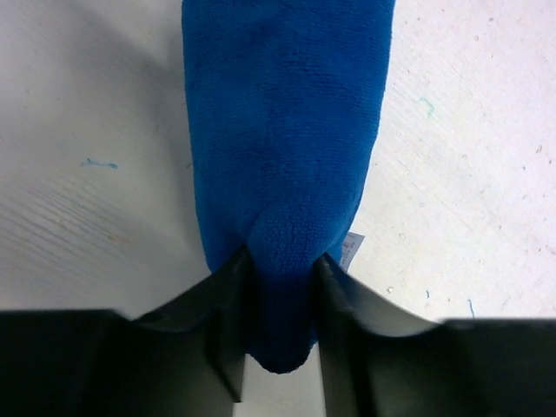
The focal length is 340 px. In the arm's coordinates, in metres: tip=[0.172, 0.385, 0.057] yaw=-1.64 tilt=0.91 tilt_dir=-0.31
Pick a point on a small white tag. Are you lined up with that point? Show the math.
Small white tag: at (352, 249)
Spot straight below the gripper: (281, 255)
Offset right in the image ≈ 0.058 m
Offset up in the image ≈ -0.005 m
Image right, in the arm's axes = (cos(yaw), sin(yaw)) = (cos(-1.64), sin(-1.64)) = (-0.069, -0.998)
Image up, in the arm's axes = (-sin(yaw), cos(yaw)) = (0.998, -0.069)
Move = offset right × image right + offset up × image up = 0.058 × (-0.069, -0.998) + (-0.005) × (0.998, -0.069) = (-0.009, -0.058) m
New position = tip + move = (0.172, 0.385) + (-0.009, -0.058) = (0.163, 0.327) m
Length of the move = √((-0.009)² + (-0.058)²) = 0.059 m
Lined up (within 0.02 m)? 0.059 ≥ 0.02, so no
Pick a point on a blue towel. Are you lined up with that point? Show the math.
Blue towel: at (287, 74)
Spot straight below the gripper: (281, 255)
Offset right in the image ≈ -0.007 m
Offset up in the image ≈ 0.066 m
Image right, in the arm's axes = (cos(yaw), sin(yaw)) = (cos(-1.64), sin(-1.64)) = (-0.069, -0.998)
Image up, in the arm's axes = (-sin(yaw), cos(yaw)) = (0.998, -0.069)
Move = offset right × image right + offset up × image up = -0.007 × (-0.069, -0.998) + 0.066 × (0.998, -0.069) = (0.066, 0.002) m
New position = tip + move = (0.172, 0.385) + (0.066, 0.002) = (0.238, 0.387) m
Length of the move = √(0.066² + 0.002²) = 0.066 m
Lined up (within 0.02 m)? 0.066 ≥ 0.02, so no
